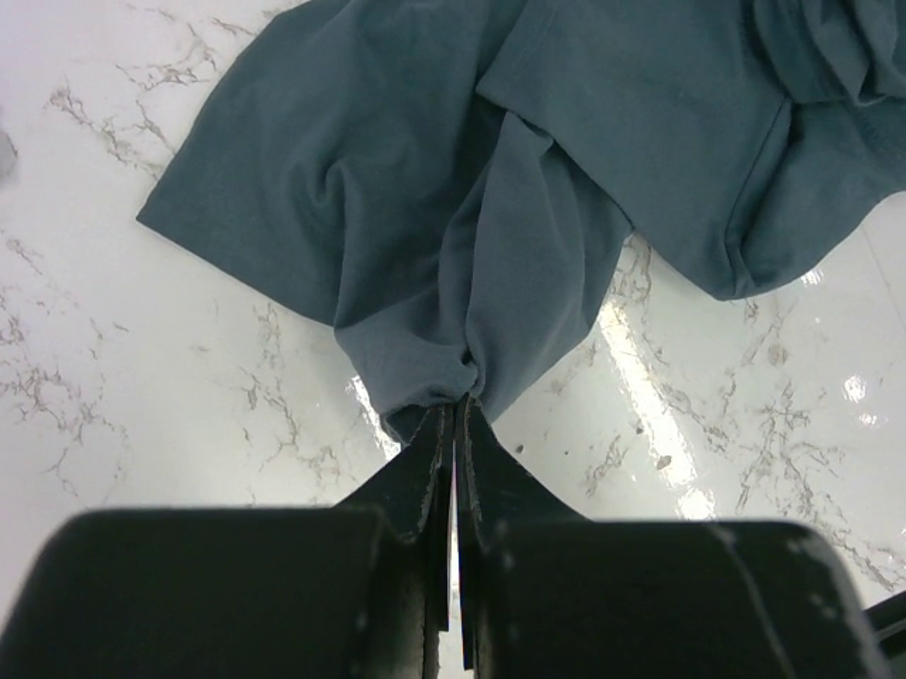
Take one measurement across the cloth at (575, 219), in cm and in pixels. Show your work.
Real size ~ 39.9 cm
Endpoints: (139, 219), (861, 219)
Size in pixels = 861 - 139 = 722 px
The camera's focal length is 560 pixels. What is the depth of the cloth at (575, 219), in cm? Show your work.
Depth = focal length * real size / size in pixels = 560 * 39.9 / 722 = 30.9 cm
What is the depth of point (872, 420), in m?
0.332
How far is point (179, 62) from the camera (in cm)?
30.7
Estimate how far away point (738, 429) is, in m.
0.328
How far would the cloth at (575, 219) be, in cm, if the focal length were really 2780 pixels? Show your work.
Depth = focal length * real size / size in pixels = 2780 * 39.9 / 722 = 153.6 cm
